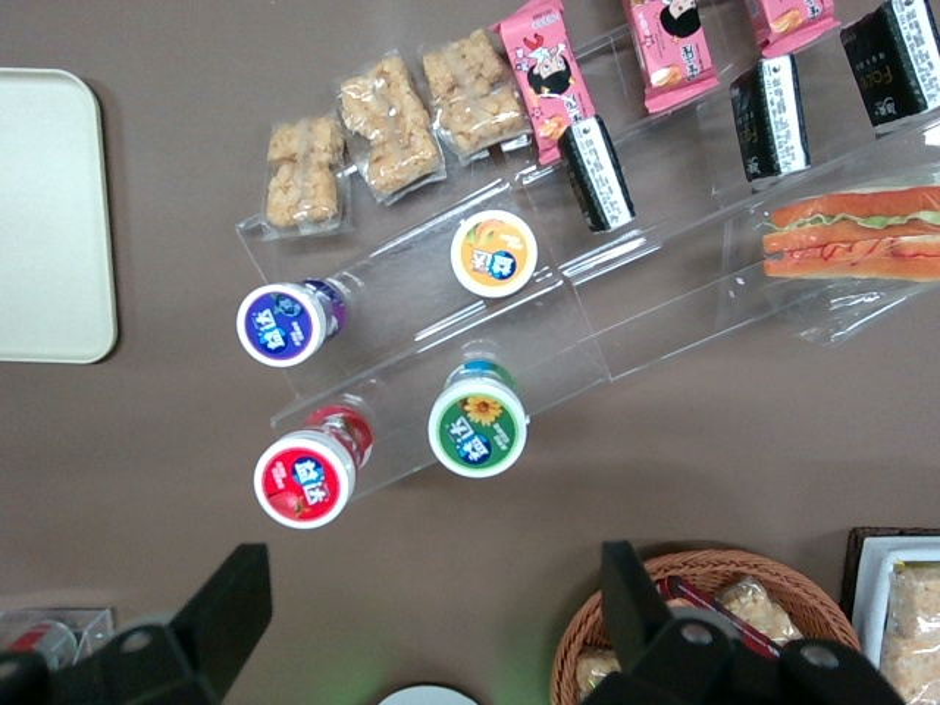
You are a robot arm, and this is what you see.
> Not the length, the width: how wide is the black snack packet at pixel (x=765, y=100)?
4.3 centimeters
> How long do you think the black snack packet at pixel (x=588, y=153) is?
7.4 centimeters
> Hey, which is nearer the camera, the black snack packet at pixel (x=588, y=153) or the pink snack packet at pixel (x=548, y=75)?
the black snack packet
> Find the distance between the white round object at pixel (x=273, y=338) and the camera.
37.0 centimeters
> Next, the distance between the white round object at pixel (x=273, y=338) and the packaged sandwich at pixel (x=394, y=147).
20.1 centimeters
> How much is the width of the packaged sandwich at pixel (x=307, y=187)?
6.2 centimeters
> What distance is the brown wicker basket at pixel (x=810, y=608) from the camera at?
52.2 centimeters
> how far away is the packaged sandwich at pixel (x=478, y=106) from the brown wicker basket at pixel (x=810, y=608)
54.1 centimeters
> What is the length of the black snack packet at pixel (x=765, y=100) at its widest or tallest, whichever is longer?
7.3 centimeters
